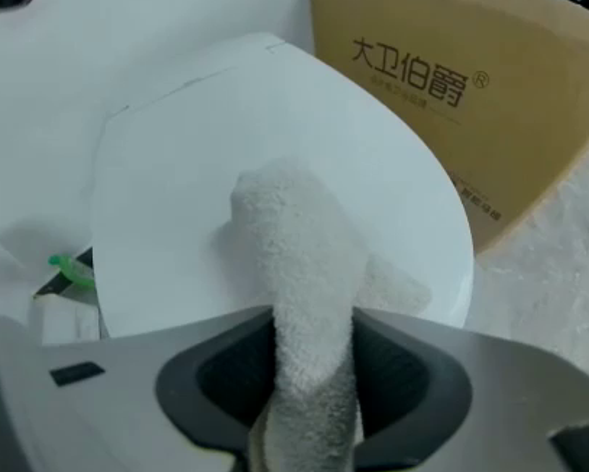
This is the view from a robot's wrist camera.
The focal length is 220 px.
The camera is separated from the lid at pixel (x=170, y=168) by 22.3 cm.
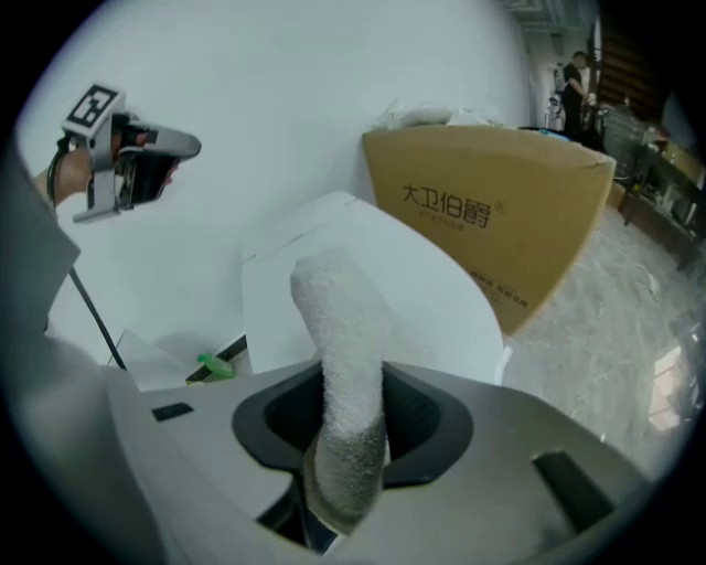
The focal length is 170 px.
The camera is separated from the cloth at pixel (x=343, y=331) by 10.3 cm.
